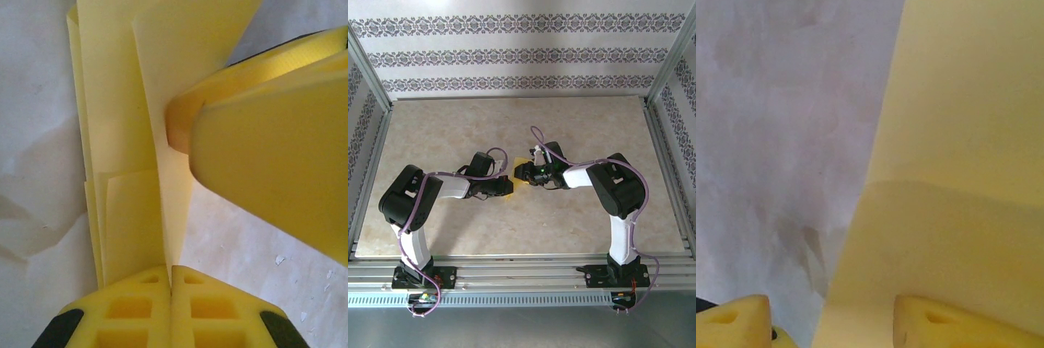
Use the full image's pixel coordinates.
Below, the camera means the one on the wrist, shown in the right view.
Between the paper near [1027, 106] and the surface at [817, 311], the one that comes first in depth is the paper near [1027, 106].
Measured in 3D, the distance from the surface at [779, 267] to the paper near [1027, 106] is 11.1 centimeters.
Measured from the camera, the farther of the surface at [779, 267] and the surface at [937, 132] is the surface at [779, 267].
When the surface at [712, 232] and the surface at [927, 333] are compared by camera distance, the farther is the surface at [712, 232].
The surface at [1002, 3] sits 8.0 centimeters from the camera.
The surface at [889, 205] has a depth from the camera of 10.6 centimeters.
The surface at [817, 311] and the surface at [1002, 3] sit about 10.5 centimeters from each other.
